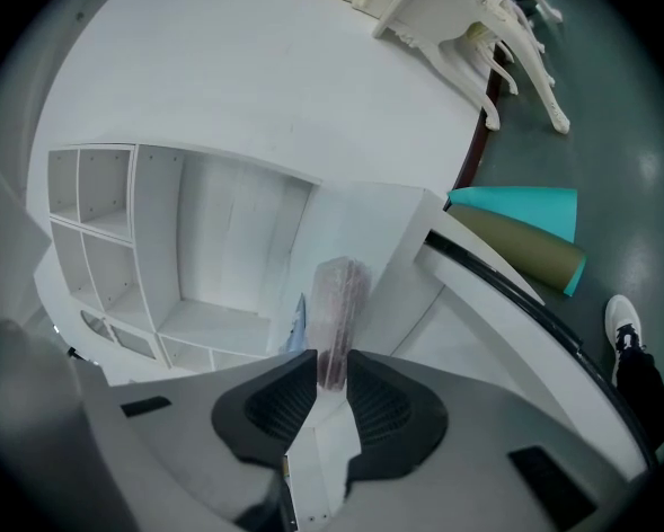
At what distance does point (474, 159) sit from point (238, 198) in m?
1.15

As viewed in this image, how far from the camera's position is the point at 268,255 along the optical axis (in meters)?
0.69

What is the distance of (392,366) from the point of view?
0.08 metres

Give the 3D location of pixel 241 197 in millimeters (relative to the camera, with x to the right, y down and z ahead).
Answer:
(-338, -256, 569)

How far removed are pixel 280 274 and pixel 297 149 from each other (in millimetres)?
513

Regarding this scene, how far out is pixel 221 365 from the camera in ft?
2.35

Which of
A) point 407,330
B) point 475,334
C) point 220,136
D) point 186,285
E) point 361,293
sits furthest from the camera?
point 186,285

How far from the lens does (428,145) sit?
23.76 inches

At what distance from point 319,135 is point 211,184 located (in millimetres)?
438

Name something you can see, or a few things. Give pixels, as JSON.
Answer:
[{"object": "packet", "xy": [339, 304]}]

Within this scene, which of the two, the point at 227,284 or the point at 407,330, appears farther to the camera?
the point at 227,284

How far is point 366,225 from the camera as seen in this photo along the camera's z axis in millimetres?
135

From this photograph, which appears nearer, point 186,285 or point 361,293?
point 361,293

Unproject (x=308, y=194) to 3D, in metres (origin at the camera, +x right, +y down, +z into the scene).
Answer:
(-0.087, -0.266, 0.601)

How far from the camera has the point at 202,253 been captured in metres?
0.63

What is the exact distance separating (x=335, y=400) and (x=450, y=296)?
0.920 feet

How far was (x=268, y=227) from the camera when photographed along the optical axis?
2.101ft

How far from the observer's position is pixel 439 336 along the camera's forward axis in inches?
6.80
